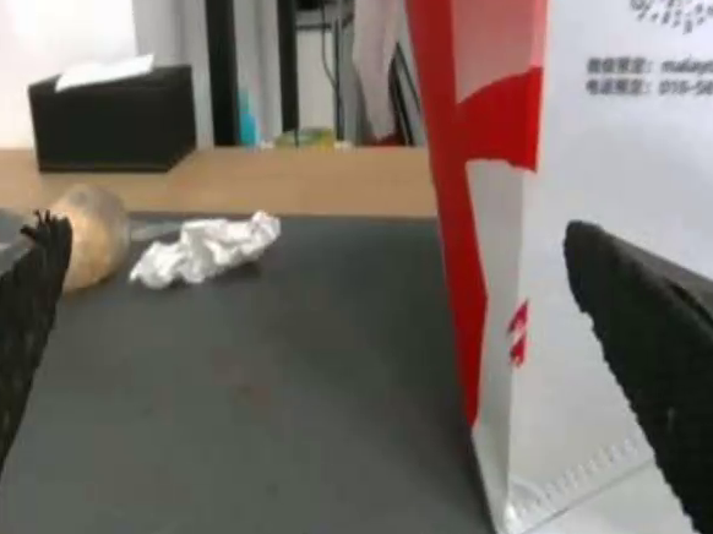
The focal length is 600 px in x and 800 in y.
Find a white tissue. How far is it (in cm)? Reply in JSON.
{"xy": [211, 246], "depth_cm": 50.7}
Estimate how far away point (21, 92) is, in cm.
102.6
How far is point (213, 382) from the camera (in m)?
0.397
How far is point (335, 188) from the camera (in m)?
0.684
